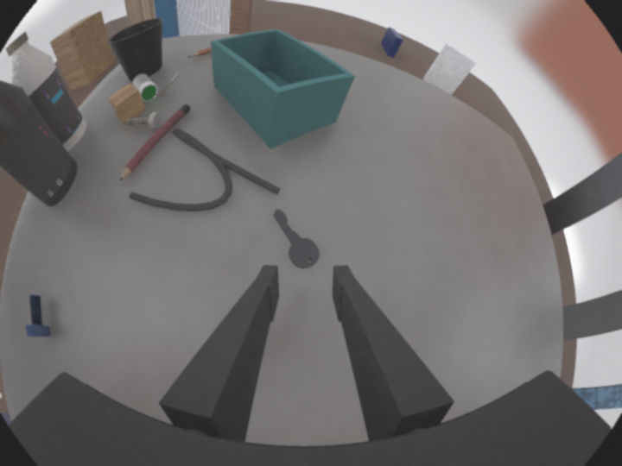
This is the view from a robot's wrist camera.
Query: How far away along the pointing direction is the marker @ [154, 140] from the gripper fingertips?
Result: 8.4 centimetres
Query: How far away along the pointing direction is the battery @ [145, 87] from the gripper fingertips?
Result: 10.8 centimetres
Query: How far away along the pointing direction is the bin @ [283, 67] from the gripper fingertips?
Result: 16.5 centimetres
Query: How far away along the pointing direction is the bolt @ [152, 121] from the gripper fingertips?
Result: 8.9 centimetres
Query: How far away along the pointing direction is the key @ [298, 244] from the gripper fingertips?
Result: 6.1 centimetres
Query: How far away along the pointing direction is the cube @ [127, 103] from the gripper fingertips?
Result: 8.5 centimetres
